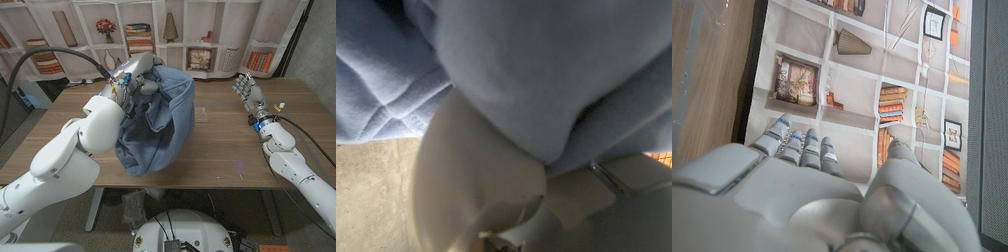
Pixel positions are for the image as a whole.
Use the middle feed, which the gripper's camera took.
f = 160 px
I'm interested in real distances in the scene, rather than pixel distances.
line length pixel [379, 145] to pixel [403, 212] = 443 mm
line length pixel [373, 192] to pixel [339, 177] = 177 mm
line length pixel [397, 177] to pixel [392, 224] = 261 mm
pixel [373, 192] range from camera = 802 mm
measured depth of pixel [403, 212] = 970 mm
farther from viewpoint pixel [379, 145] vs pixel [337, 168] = pixel [379, 145]
